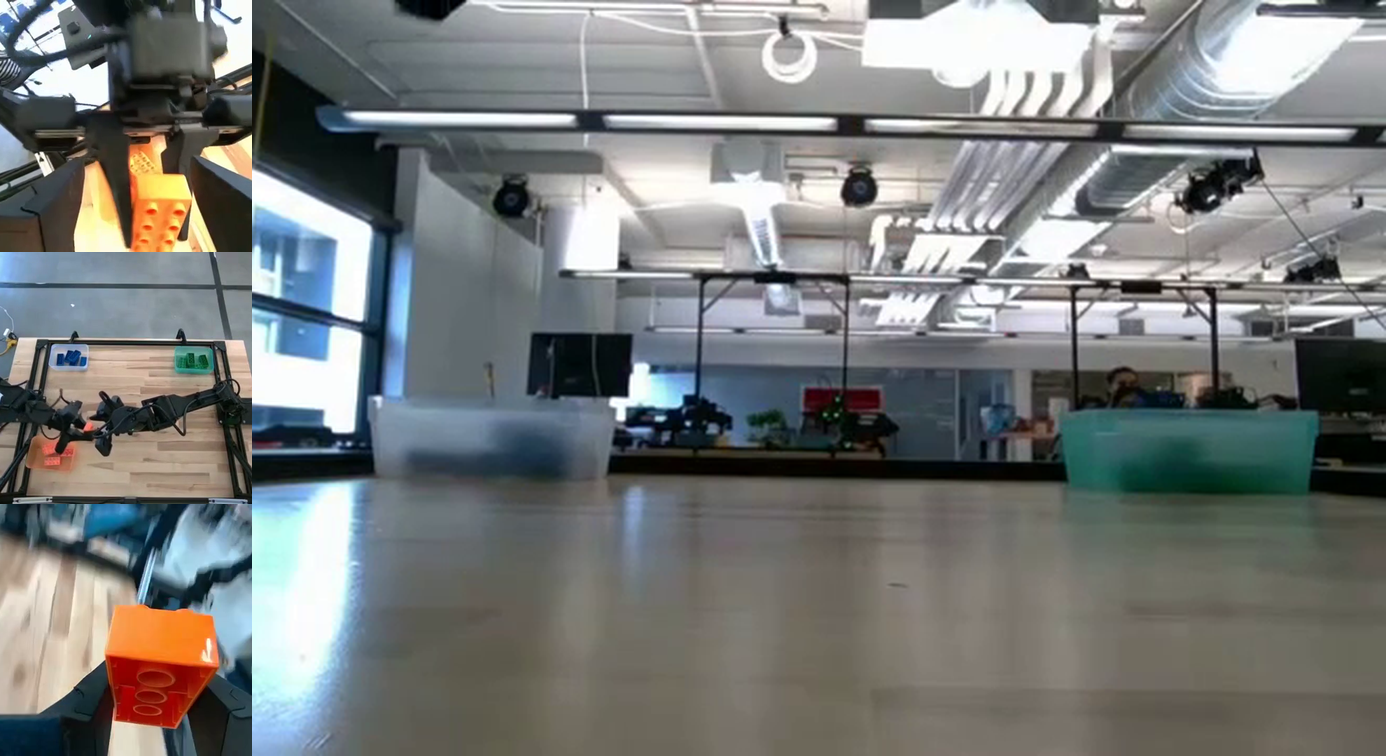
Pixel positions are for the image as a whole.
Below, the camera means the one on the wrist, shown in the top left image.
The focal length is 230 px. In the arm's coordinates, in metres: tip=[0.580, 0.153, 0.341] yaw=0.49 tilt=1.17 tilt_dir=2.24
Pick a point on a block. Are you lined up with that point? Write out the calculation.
Block: at (159, 205)
Going straight down, the gripper lands at: (156, 193)
Offset right in the picture ≈ -0.001 m
Offset up in the picture ≈ -0.005 m
Picture right, in the arm's axes = (cos(yaw), sin(yaw)) = (cos(0.49), sin(0.49)) = (0.882, 0.471)
Picture up, in the arm's axes = (-sin(yaw), cos(yaw)) = (-0.471, 0.882)
Move = offset right × picture right + offset up × picture up = -0.001 × (0.882, 0.471) + (-0.005) × (-0.471, 0.882) = (0.001, -0.005) m
New position = tip + move = (0.580, 0.153) + (0.001, -0.005) = (0.581, 0.148) m
Distance to move = √(0.001² + (-0.005)²) = 0.005 m
Lined up (within 0.02 m)? 0.005 < 0.02, so yes
